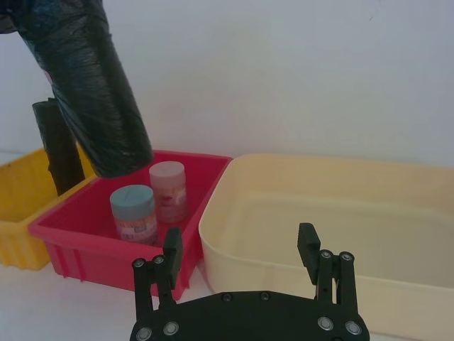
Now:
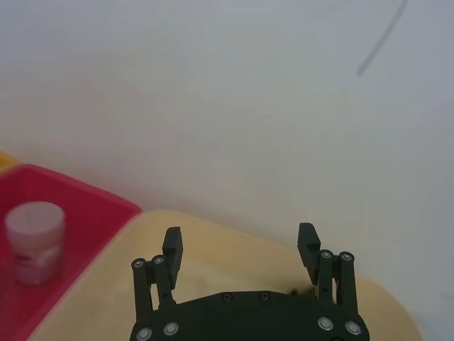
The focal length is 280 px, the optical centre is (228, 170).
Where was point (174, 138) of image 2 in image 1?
[256, 117]
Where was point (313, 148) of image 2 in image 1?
[370, 94]
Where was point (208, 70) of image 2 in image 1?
[275, 56]
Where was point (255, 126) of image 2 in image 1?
[319, 89]
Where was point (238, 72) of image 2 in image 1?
[298, 50]
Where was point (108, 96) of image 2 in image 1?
[201, 97]
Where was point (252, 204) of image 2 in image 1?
[329, 156]
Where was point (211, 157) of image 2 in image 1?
[288, 124]
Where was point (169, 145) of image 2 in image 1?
[253, 123]
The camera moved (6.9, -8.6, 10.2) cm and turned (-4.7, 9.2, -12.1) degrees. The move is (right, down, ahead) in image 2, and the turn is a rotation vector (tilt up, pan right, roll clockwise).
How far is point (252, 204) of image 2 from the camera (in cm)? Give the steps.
Match in image 1: (329, 156)
Lens distortion: small
With the camera's turn undone = (329, 156) rotated by (4.7, -9.2, 12.1) degrees = (284, 150)
Shift in y = 150 - 204 = -54 px
Pixels from centre = 150 - 170 = -20 px
Depth = (focal length · move down - pixels from centre · move ahead) / shift = (280 · (-8.6) - (-20) · 10.2) / (-54) = (-2408 - (-204)) / (-54) = -2204 / (-54) = 40.8 cm
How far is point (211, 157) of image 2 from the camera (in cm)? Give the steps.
Match in image 1: (288, 124)
Lens distortion: small
With the camera's turn undone = (288, 124) rotated by (4.7, -9.2, 12.1) degrees = (254, 110)
Shift in y = 110 - 157 = -47 px
Pixels from centre = 110 - 170 = -60 px
Depth = (focal length · move down - pixels from centre · move ahead) / shift = (280 · (-8.6) - (-60) · 10.2) / (-47) = (-2408 - (-612)) / (-47) = -1796 / (-47) = 38.2 cm
